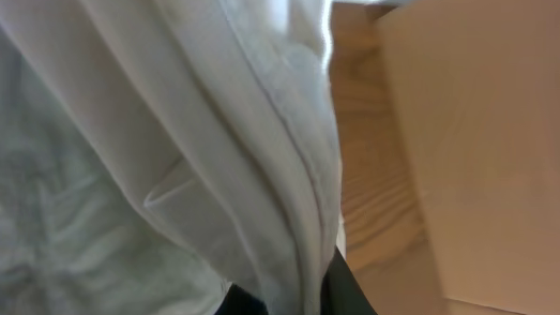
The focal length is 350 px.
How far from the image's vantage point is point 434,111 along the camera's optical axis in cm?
43.4

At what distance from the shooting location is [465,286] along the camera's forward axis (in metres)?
0.449

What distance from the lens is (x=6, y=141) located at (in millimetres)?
184

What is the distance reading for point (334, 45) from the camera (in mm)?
440

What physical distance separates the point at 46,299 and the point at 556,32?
0.452 m

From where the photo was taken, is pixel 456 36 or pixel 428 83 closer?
pixel 456 36

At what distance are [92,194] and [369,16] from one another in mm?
426

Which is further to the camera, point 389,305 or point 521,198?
point 389,305

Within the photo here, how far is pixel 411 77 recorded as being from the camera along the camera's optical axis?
45.1 cm

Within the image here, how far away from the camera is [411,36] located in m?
0.441

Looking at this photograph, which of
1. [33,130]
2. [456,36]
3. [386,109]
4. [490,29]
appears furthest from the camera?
[386,109]

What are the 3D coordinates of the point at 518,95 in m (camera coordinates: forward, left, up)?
(0.351, -0.251, 0.065)

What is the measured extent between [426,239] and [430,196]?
0.061 m

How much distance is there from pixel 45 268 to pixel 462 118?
41.9 cm

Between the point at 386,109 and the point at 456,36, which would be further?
the point at 386,109

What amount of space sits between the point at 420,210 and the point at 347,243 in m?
0.144

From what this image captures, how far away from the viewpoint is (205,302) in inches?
9.17

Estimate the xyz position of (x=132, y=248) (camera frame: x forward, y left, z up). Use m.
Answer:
(0.216, 0.090, -0.055)

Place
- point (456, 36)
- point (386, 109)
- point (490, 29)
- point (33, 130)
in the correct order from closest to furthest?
point (33, 130) → point (490, 29) → point (456, 36) → point (386, 109)

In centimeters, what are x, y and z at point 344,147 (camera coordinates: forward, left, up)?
(42.1, -7.9, 1.3)

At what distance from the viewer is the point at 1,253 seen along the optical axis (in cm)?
18.0

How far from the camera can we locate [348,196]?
0.412 metres

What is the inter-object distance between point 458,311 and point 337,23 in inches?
16.46
